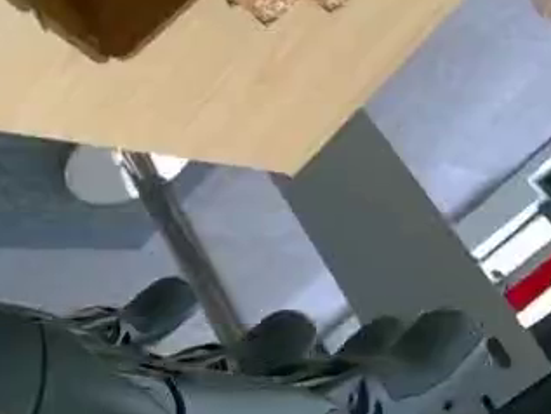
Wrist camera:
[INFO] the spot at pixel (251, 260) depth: 2.67 m
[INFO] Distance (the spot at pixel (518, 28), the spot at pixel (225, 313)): 1.40 m
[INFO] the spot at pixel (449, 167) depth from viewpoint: 2.92 m
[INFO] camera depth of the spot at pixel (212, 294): 1.56 m
